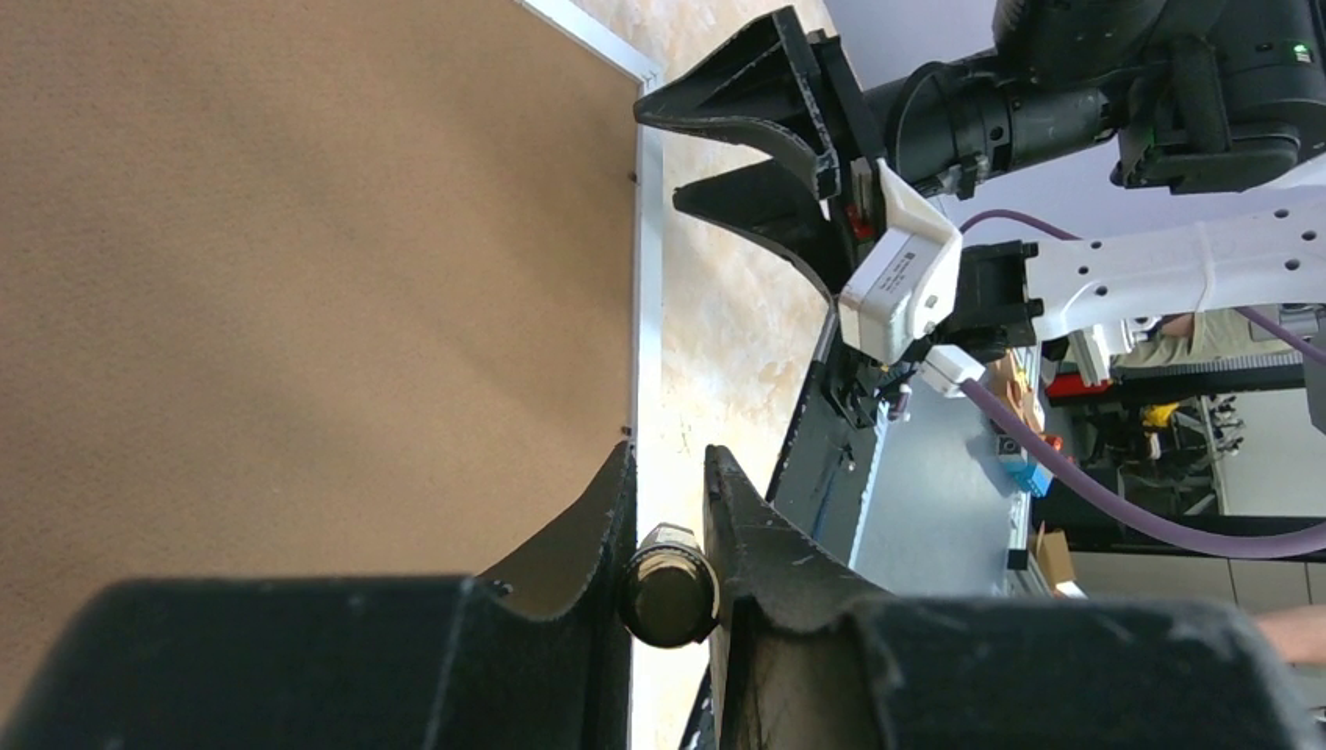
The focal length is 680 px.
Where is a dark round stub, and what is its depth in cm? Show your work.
Location: (670, 585)
Edge pixels: (667, 547), (667, 647)
Size in pixels = 647 - 547 = 100 px
Real size ≈ 1.5 cm
Depth = focal length * real size / size in pixels = 680 * 1.5 / 100 = 10.2 cm
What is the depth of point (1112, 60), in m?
0.262
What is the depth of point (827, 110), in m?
0.295
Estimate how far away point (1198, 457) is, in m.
5.232
